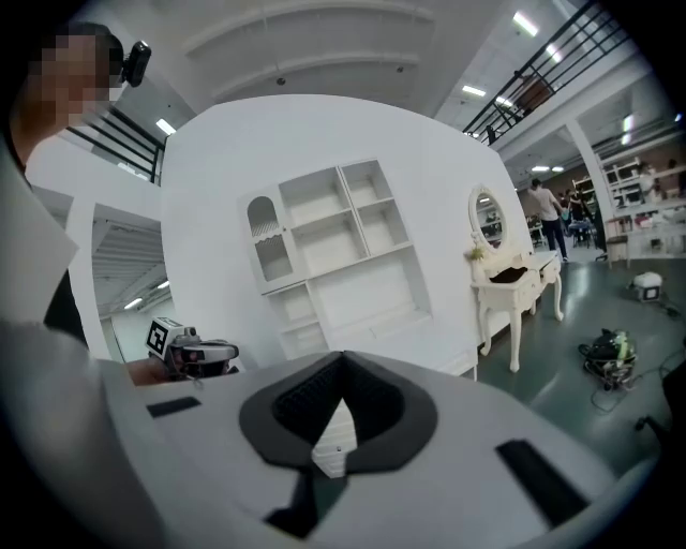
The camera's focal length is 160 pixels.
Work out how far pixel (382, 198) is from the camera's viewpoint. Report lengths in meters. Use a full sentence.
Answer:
Pixel (382, 198) sits 1.108 meters from the camera.
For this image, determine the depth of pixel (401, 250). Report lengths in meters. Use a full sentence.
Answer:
Pixel (401, 250) lies at roughly 1.130 meters from the camera.
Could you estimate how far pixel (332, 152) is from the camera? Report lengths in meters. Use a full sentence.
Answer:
Pixel (332, 152) has a depth from the camera of 1.154 meters.
